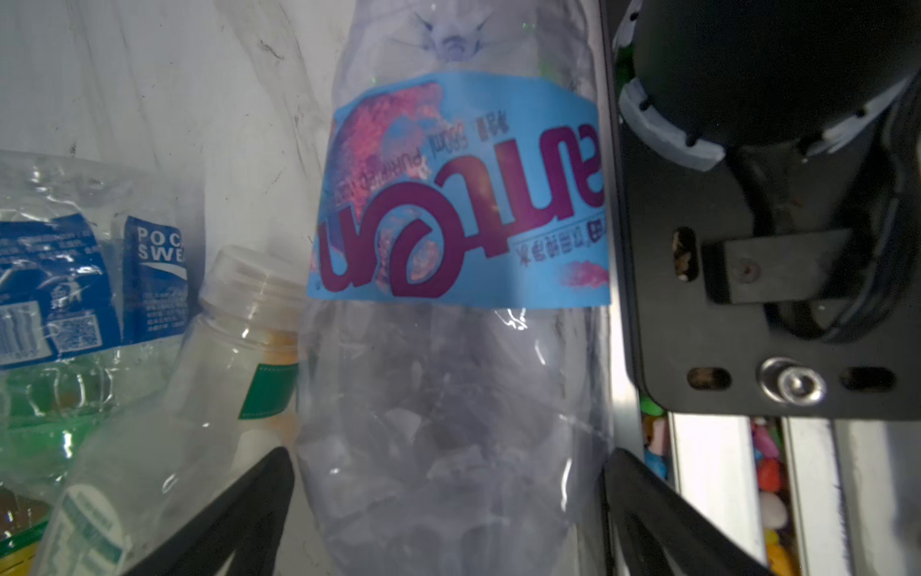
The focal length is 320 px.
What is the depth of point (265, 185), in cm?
16.1
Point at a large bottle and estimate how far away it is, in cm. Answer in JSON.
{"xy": [423, 279], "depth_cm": 8.3}
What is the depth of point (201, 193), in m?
0.174
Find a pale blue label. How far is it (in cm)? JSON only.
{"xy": [462, 205], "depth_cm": 8.1}
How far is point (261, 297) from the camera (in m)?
0.110
